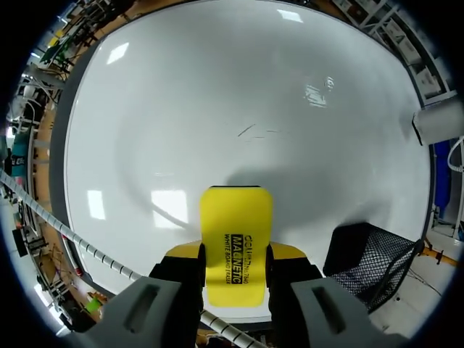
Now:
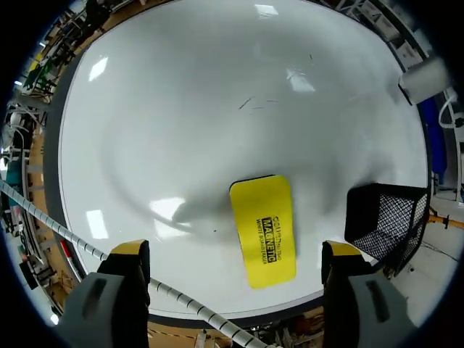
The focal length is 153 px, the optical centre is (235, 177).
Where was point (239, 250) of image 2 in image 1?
hidden
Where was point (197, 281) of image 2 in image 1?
hidden
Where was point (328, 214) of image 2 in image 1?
[309, 248]
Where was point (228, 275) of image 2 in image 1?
hidden
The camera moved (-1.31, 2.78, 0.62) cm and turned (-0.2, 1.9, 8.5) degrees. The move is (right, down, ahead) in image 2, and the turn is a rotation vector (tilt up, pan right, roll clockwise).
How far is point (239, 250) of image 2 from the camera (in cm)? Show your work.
Same point in image 1: hidden, so can't triangulate
Depth by eye ≈ 14.8 cm
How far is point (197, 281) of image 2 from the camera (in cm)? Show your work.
Same point in image 1: hidden, so can't triangulate
Depth by eye ≈ 14.9 cm
